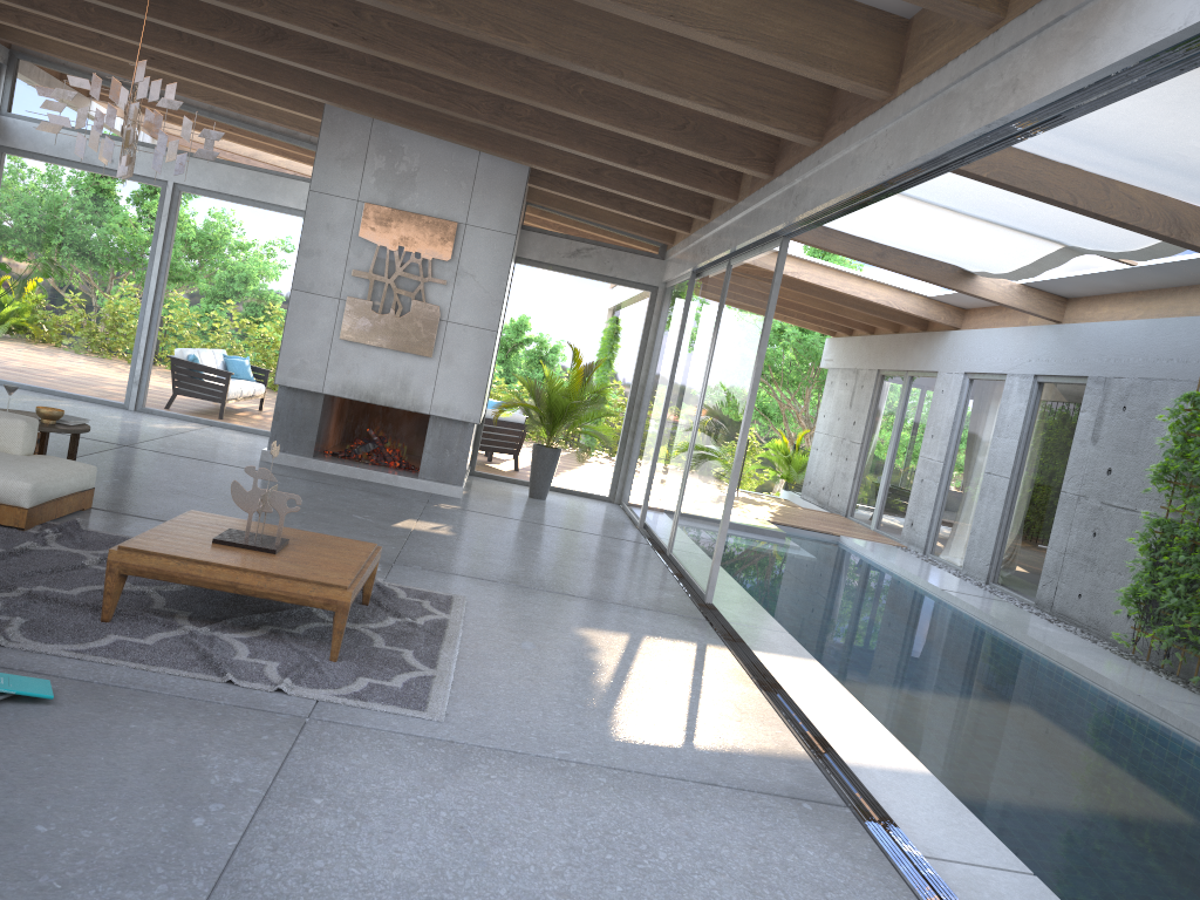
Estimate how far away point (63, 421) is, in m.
7.172
